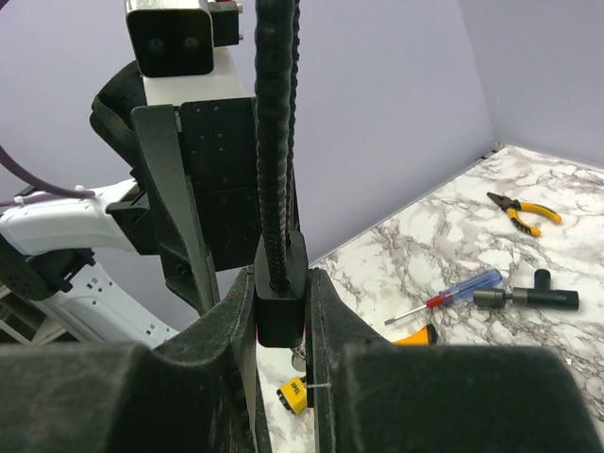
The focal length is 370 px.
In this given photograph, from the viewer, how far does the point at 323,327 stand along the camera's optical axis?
0.09m

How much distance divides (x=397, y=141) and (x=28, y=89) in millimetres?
703

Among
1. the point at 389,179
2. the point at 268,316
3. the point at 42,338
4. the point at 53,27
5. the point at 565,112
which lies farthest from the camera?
the point at 42,338

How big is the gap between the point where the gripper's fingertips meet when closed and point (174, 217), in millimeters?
65

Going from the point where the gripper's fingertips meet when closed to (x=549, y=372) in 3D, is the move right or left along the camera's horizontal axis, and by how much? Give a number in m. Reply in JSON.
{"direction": "right", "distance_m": 0.028}

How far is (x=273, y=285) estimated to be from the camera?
0.12 m

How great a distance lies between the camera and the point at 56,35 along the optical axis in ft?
1.90

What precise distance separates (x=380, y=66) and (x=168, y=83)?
0.65m

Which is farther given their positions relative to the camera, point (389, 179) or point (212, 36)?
point (389, 179)

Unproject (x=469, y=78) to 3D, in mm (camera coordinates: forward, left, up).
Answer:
(818, -367, 335)

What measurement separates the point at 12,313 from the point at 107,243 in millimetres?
2621

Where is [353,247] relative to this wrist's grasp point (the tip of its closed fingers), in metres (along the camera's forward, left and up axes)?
(0.674, -0.113, -0.022)

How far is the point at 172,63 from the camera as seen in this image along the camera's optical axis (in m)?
0.20

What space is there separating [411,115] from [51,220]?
70.8cm

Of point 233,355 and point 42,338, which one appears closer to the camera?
point 233,355

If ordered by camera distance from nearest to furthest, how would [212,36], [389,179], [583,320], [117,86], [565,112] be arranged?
1. [212,36]
2. [117,86]
3. [583,320]
4. [565,112]
5. [389,179]

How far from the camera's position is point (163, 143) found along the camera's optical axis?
186 mm

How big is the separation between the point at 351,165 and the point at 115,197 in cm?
57.1

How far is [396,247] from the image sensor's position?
0.75 metres

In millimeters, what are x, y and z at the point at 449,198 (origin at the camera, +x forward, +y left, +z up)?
(791, -310, 65)

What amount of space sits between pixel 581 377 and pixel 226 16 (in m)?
0.51

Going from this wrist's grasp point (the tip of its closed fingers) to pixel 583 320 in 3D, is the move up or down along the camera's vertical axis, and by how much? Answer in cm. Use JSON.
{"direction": "down", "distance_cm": 9.7}

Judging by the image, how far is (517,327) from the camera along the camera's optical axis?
0.50 meters

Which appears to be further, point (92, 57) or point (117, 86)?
point (92, 57)

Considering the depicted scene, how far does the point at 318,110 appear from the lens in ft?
2.49

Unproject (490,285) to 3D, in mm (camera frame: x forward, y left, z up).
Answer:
(565, -285, -86)

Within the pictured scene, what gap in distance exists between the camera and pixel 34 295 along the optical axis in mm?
461
